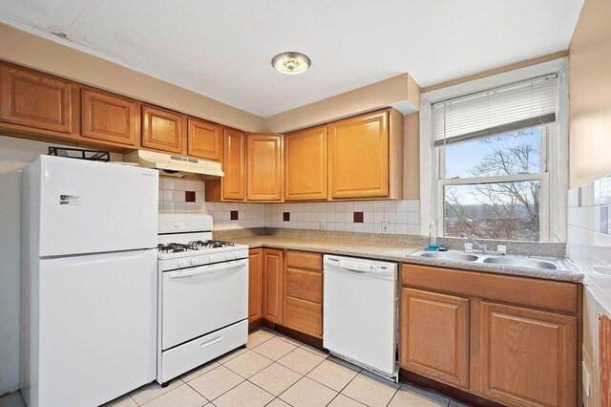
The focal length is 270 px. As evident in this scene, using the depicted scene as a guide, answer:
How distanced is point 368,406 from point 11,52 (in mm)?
3028

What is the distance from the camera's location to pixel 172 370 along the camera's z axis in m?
1.90

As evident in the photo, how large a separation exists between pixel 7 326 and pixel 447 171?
3.48 m

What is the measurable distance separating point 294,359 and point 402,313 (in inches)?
38.2

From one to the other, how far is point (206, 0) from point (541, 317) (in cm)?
246

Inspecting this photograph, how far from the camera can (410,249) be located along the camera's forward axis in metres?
2.27

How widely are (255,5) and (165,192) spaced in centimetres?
186

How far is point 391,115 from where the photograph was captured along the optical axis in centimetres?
236

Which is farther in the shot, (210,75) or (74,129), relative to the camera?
(210,75)

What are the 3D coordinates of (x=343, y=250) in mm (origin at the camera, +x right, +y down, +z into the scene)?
(306, 383, 2197)

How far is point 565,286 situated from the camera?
1404 mm

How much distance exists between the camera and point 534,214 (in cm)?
203

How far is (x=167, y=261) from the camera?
1.90 m

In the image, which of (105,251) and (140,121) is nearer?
(105,251)

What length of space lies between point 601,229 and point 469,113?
1525mm

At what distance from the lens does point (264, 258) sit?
2750 mm

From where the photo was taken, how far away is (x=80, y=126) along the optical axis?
6.24 feet

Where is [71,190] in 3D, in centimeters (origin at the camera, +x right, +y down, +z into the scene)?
(-133, -7, 154)

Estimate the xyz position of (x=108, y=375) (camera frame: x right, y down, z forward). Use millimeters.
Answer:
(-1207, 1055, 1660)

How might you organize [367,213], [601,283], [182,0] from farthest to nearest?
[367,213], [182,0], [601,283]

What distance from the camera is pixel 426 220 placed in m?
2.43

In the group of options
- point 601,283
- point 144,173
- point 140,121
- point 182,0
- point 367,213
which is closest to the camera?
point 601,283
